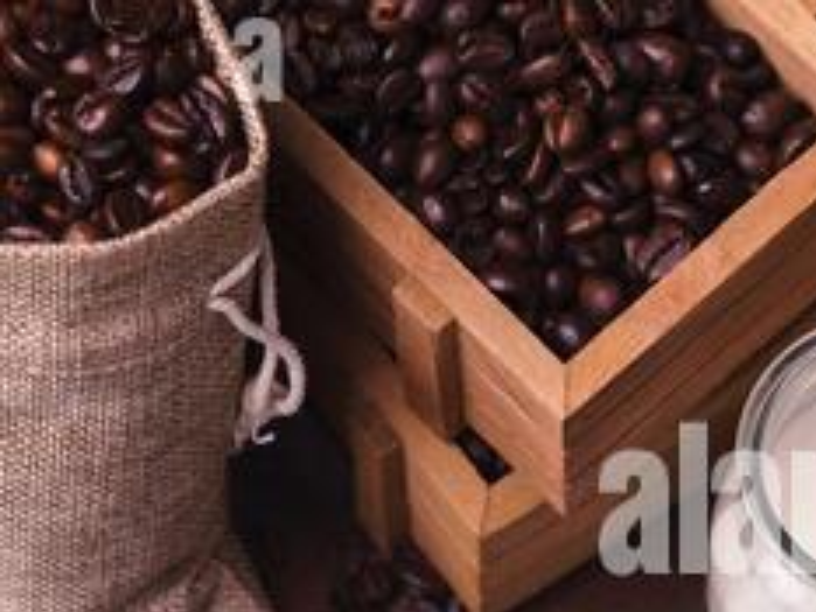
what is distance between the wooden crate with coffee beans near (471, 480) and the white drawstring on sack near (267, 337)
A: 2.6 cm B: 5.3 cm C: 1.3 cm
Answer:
B
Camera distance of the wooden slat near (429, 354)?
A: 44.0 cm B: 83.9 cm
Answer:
B
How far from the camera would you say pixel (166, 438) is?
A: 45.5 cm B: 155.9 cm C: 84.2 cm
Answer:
C
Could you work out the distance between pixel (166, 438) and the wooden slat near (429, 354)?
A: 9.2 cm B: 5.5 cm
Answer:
B
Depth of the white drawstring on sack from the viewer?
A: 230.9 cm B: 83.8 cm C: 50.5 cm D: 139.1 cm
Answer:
B
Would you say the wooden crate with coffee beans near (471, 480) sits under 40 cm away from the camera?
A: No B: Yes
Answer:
A
